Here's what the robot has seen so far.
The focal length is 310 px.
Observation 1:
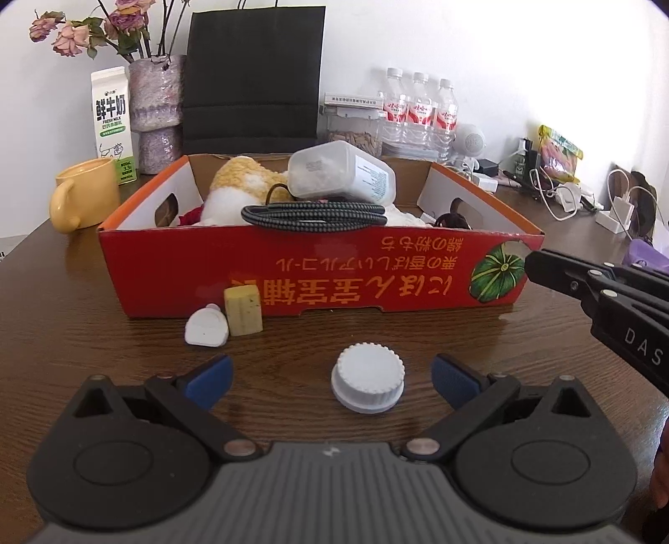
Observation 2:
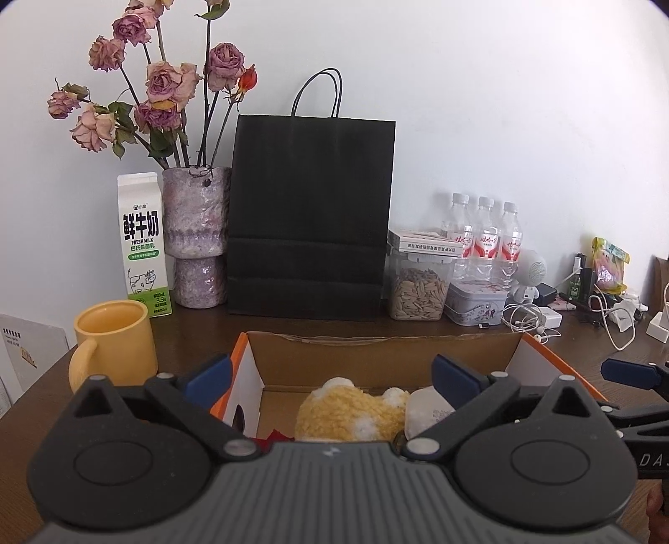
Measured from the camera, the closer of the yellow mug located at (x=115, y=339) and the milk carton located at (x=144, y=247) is the yellow mug.
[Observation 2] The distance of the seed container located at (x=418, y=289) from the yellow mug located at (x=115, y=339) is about 446 mm.
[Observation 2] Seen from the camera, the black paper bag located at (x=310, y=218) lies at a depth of 477 mm.
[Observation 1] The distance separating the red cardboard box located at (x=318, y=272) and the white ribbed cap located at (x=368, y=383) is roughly 75 mm.
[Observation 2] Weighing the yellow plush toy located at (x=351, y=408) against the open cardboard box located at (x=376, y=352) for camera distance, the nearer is the yellow plush toy.
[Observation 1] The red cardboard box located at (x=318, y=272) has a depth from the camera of 194 mm.
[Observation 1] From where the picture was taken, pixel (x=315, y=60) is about 451 mm away.
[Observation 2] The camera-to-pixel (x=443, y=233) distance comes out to 584 mm.
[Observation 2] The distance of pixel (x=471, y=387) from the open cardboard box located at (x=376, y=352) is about 222 mm.
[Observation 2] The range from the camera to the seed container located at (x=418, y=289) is 511 mm.
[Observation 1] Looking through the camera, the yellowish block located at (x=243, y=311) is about 186 mm away.
